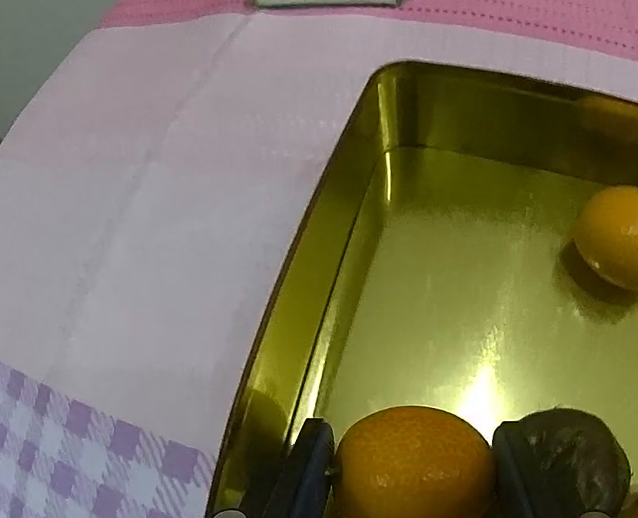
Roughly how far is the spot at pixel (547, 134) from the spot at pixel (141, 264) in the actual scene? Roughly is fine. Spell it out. Seventeen centimetres.
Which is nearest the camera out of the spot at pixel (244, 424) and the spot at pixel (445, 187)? The spot at pixel (244, 424).
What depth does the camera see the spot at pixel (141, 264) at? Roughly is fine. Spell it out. Twenty centimetres.
